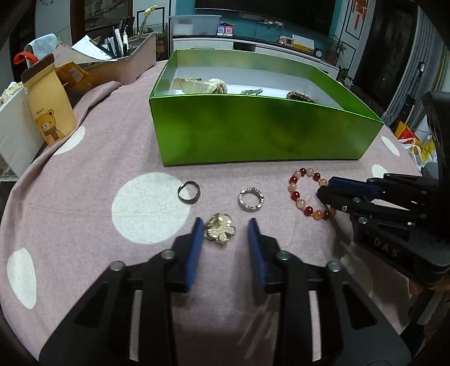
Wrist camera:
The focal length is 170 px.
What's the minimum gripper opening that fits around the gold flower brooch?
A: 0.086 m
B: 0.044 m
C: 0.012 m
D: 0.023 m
D
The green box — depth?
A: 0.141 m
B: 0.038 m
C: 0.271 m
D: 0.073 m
A
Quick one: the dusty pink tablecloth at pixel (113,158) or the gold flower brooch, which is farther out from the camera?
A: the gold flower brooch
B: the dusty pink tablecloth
B
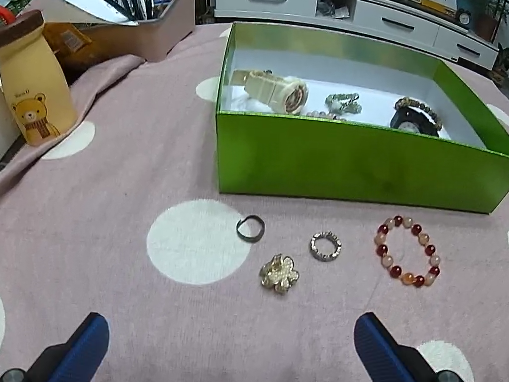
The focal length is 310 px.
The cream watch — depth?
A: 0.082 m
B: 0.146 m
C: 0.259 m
C
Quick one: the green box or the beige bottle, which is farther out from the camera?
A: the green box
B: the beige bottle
B
